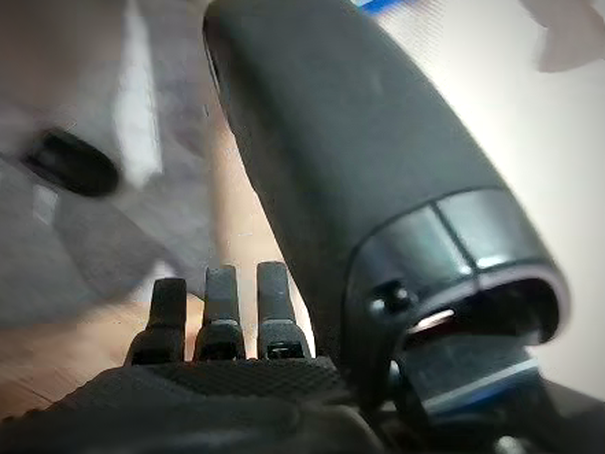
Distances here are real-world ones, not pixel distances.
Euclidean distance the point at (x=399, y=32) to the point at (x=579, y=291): 0.255 m
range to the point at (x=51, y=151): 0.656 m
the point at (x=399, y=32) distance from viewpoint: 0.336 m
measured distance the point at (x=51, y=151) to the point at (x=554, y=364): 0.727 m
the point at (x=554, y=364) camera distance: 0.387 m
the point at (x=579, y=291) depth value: 0.375 m
